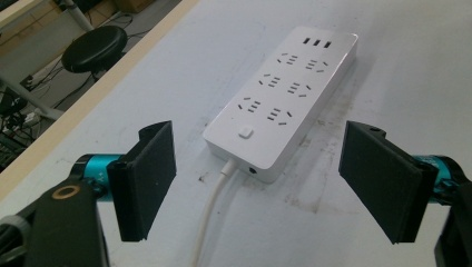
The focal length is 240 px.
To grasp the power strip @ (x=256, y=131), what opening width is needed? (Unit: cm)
8.8 centimetres.
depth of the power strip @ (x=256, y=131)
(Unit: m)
0.244 metres.
